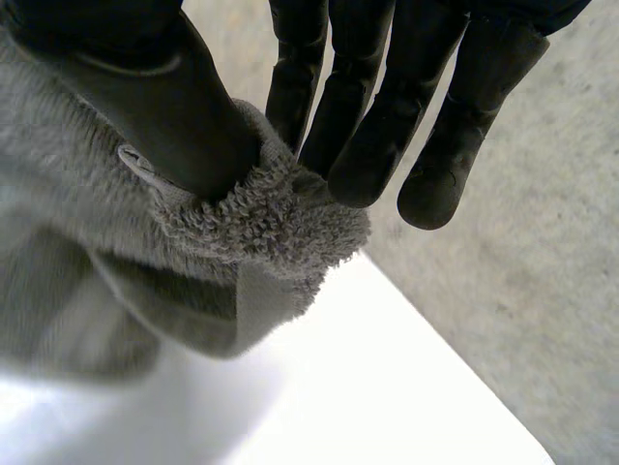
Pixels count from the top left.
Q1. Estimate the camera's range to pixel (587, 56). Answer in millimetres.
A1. 511 mm.

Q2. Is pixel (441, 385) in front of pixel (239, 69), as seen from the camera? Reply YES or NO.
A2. YES.

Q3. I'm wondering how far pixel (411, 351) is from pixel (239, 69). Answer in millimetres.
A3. 613 mm.

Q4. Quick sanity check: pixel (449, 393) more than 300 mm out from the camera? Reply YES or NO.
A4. YES.

